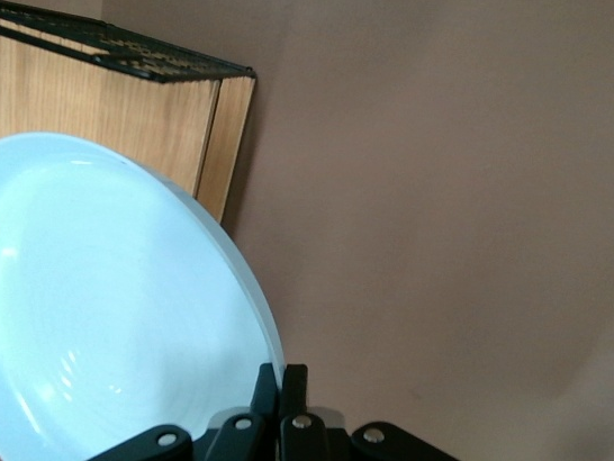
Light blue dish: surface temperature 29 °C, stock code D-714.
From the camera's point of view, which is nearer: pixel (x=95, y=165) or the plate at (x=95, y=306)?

pixel (x=95, y=165)

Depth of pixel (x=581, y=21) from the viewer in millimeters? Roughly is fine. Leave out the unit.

387

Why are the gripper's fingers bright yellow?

They aren't yellow; the gripper's fingers are black.

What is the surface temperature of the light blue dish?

29 °C

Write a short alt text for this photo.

A black robot gripper holds the rim of a pale blue dish near a wooden box and a plain wall.

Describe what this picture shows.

A black gripper at the bottom grasps the edge of a round, glossy light blue dish, with a light wooden box-like object with a black mesh top behind it and a plain brownish surface to the right.

